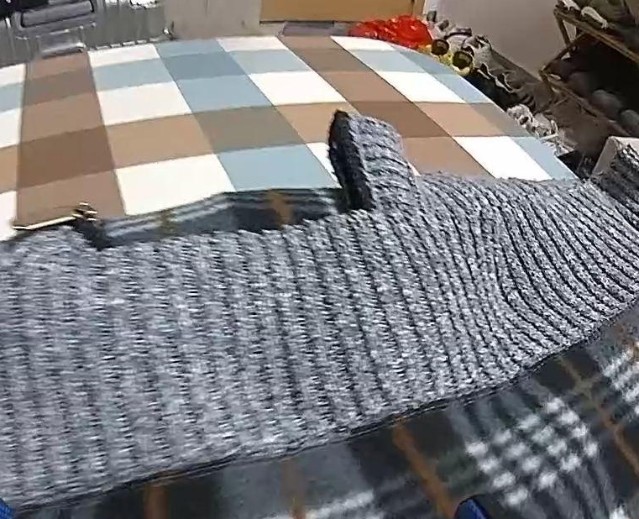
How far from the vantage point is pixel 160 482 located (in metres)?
0.126

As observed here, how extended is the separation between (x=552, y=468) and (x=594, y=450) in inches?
0.83

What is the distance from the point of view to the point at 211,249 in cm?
16.3

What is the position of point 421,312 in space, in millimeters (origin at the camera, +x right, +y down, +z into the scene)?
(34, 17, 172)

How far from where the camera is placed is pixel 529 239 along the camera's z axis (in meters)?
0.203

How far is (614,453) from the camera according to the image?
152 mm

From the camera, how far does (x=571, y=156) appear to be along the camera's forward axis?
4.180 feet

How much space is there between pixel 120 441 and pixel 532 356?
143 mm

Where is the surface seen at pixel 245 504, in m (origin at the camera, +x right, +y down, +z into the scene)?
(-0.018, 0.064, 0.125)

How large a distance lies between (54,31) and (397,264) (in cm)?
115.8

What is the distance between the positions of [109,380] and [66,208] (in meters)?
0.167

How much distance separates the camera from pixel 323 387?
152 mm

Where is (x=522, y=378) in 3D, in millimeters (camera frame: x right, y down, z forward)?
(73, 39, 172)

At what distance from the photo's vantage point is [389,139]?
0.215 meters

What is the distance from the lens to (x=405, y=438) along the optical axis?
14.8 cm

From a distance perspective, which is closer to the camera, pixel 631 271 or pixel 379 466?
pixel 379 466

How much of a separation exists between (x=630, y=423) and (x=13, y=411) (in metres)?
0.206

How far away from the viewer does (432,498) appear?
0.441ft

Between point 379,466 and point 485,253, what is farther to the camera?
point 485,253

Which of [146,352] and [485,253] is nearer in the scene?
[146,352]
